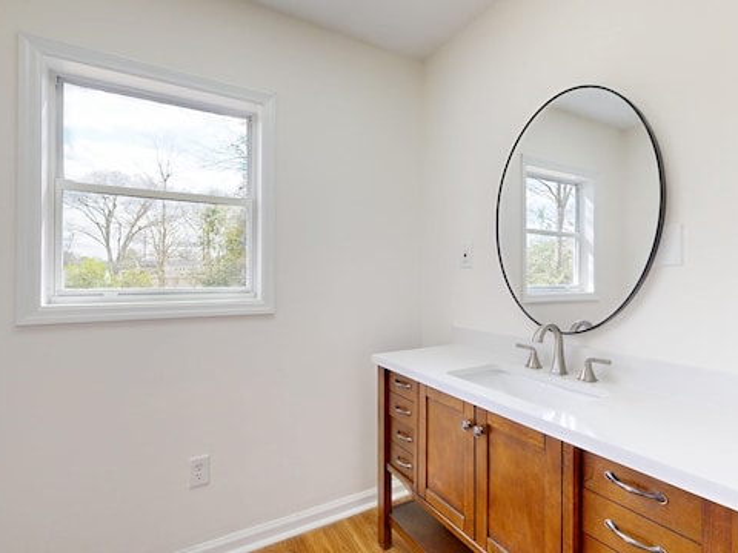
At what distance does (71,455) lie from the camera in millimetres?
1421

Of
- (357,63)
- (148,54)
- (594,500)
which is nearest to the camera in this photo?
(594,500)

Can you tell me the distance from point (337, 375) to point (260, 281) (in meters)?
0.62

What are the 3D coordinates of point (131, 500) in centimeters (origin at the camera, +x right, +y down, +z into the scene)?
(-95, 89, 152)

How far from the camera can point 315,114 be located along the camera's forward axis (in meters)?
1.93

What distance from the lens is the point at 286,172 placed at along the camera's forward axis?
1849mm

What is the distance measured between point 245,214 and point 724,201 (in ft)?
5.72

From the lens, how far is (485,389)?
4.27 ft

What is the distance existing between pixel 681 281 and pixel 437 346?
1.12m

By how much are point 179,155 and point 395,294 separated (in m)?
1.27

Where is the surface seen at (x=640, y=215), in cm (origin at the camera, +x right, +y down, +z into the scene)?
(88, -20, 134)

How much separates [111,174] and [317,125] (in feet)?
3.08

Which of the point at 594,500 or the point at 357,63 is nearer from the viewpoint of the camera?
the point at 594,500

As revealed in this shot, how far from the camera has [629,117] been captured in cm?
137

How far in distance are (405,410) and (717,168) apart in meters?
1.31

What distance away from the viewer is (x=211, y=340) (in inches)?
66.1

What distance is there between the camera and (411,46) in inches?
84.0

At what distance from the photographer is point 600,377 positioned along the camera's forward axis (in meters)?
1.44

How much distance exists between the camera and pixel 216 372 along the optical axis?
169 cm

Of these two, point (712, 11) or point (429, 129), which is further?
point (429, 129)

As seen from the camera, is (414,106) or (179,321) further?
(414,106)

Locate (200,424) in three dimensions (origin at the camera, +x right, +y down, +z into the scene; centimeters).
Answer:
(-72, 63, 165)

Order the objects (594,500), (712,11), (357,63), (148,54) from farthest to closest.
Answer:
1. (357,63)
2. (148,54)
3. (712,11)
4. (594,500)
